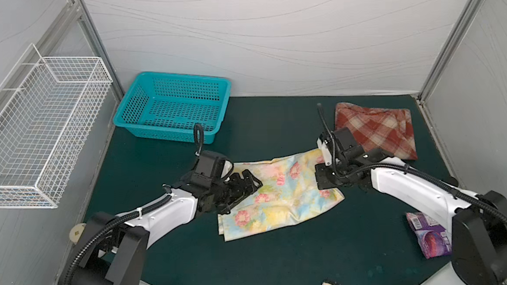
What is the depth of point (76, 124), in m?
0.67
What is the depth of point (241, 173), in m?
0.84
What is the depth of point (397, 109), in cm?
116.2
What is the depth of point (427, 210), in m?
0.54
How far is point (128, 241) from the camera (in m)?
0.45
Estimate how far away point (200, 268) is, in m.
0.85
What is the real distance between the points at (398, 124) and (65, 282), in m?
1.04
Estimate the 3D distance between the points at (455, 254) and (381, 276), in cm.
39.9
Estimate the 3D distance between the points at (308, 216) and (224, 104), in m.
0.46
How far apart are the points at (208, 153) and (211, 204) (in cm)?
12.0
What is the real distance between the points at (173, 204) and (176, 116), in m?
0.64
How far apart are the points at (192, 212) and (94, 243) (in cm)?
21.4
